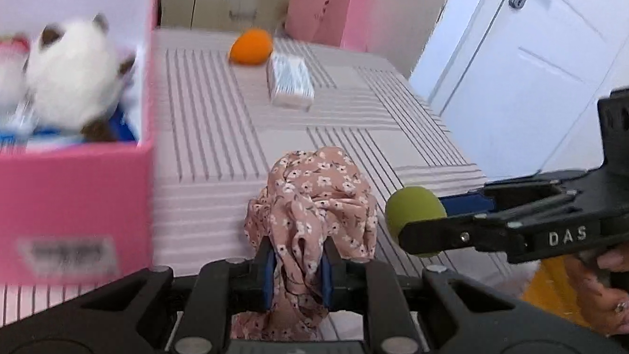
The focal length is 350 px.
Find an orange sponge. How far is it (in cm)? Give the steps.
Location: (254, 46)
Endpoints: (231, 47), (272, 47)
Span in pixels = 272 - 231 = 41 px
Real span: about 4.7 cm
Distance from the camera = focal length * real span / span in pixels = 350 * 4.7 / 41 = 40.1 cm
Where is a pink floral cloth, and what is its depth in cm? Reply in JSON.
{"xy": [327, 201], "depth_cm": 15.1}
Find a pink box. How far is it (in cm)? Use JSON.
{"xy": [2, 219], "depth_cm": 10.8}
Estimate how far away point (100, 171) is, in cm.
11.2
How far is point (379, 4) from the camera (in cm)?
78.4
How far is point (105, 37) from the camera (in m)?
0.218
